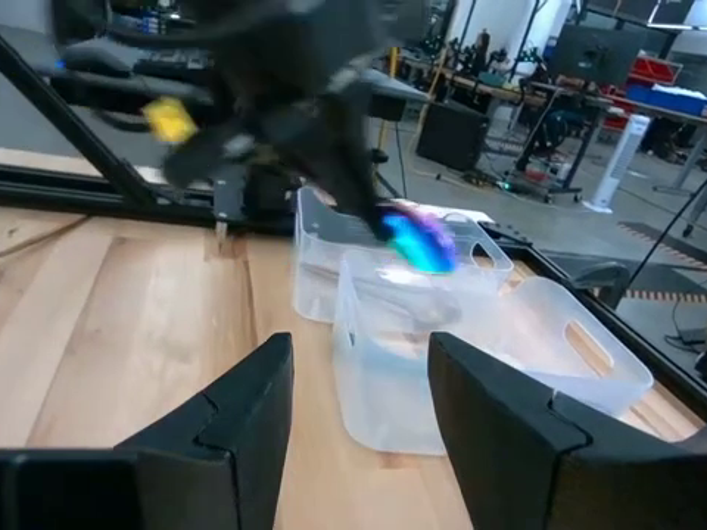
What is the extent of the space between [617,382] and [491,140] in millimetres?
4875

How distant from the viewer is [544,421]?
6.8 cm

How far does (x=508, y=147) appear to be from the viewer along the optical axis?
4.810 metres

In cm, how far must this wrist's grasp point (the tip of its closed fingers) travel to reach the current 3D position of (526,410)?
4.4

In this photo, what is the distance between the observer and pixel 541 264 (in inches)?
25.50

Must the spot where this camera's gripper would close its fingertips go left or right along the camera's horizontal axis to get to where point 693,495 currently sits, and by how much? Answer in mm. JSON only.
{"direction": "right", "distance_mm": 27}

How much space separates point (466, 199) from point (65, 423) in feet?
12.269

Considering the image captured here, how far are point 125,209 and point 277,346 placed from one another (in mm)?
478

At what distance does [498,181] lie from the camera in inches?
169.69

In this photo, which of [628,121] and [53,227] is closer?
[53,227]

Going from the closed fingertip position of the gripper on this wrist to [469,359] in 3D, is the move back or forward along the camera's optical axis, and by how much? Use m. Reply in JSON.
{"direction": "back", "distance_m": 0.018}

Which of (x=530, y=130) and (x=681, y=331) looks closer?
(x=681, y=331)

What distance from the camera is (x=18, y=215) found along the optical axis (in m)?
0.459

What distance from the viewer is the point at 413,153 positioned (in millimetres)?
4567

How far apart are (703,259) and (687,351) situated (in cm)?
171.7

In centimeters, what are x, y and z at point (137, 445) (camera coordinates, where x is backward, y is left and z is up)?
(-5.6, 2.6, -2.2)

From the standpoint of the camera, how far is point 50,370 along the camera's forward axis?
30.0cm

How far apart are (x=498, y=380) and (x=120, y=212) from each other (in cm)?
51.1

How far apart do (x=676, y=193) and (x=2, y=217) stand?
5.846m

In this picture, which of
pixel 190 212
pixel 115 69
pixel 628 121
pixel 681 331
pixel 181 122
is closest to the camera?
pixel 181 122

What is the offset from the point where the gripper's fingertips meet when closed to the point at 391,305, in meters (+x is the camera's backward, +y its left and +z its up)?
(-0.325, -0.030, -0.018)

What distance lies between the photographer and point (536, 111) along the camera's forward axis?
14.826 feet

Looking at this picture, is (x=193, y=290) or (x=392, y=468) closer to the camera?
(x=392, y=468)

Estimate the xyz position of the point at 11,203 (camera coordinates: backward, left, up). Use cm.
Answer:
(-46.9, 35.5, 6.3)

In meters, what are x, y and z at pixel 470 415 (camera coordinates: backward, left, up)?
(-0.086, -0.021, -0.027)

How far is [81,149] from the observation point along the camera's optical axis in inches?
18.46

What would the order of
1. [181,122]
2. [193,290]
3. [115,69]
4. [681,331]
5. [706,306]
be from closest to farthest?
[181,122], [193,290], [115,69], [681,331], [706,306]
